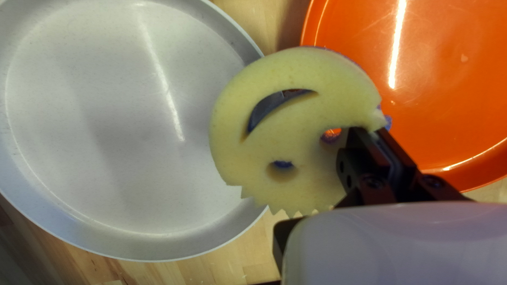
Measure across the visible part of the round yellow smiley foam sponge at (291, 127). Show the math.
True span ≈ 9.5 cm
Edge pixels: (252, 197), (335, 52)
Span in the image = √((335 − 252)² + (197 − 52)²) = 167 px
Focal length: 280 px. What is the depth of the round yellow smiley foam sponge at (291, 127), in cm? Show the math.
Distance from the camera = focal length × true span / span in the image = 280 × 9.5 / 167 = 15.9 cm
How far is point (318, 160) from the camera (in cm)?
15.8
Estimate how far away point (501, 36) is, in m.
0.21
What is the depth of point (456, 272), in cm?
6.1
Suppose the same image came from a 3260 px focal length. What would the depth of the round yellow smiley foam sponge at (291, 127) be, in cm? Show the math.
Distance from the camera = focal length × true span / span in the image = 3260 × 9.5 / 167 = 185.4 cm
